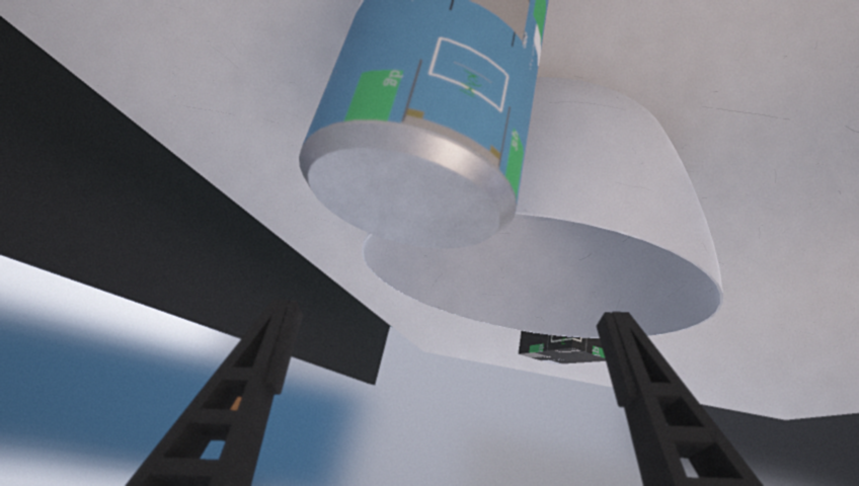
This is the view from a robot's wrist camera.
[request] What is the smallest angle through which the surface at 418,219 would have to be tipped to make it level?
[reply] 0°
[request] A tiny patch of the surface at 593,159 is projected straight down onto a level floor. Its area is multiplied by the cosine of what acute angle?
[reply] 79°
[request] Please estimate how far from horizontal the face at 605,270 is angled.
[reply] 76°
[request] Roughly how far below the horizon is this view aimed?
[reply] 22°
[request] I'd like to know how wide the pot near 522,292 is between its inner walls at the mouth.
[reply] 20.0 cm
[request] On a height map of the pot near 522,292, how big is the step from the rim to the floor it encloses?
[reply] 9.2 cm
